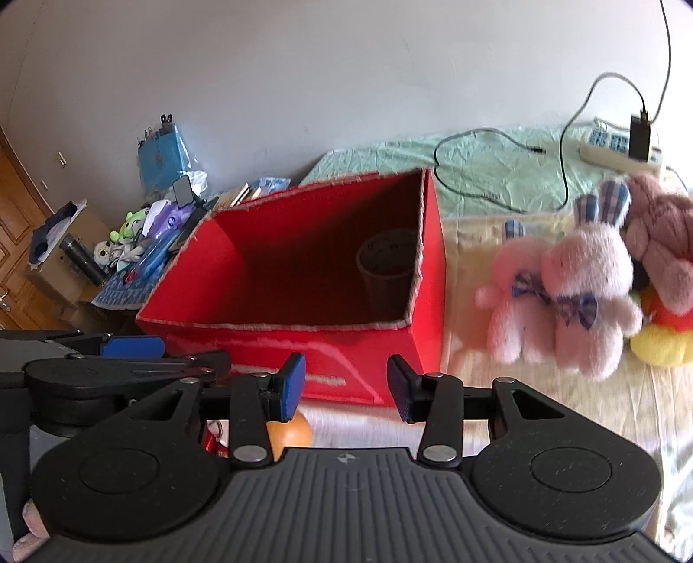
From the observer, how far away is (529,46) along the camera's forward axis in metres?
0.405

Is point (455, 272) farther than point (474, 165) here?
No

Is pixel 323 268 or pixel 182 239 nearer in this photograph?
pixel 323 268

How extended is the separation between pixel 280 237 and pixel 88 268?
853 mm

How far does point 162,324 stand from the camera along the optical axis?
0.258m

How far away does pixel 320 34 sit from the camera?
520 millimetres

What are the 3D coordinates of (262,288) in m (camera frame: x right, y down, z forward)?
(-0.122, 0.013, 0.442)

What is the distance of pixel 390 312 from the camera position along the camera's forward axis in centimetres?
31.0

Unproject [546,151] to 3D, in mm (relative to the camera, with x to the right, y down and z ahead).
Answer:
(342, -222, 453)

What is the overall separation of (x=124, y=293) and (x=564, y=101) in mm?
1073

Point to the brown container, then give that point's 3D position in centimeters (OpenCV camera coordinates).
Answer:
[388, 264], at (4.2, -1.6, 34.8)

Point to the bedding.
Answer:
[543,387]

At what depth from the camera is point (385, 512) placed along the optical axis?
0.041 m

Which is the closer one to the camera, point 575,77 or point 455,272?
point 455,272

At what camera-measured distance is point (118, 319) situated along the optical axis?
1.058 m

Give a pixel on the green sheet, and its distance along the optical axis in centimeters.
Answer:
[477, 173], 47.1 centimeters

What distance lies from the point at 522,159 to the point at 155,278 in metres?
0.763

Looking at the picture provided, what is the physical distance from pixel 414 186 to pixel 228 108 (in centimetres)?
66.9

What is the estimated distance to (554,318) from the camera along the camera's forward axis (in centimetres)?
21.9

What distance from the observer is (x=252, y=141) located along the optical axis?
30.66 inches
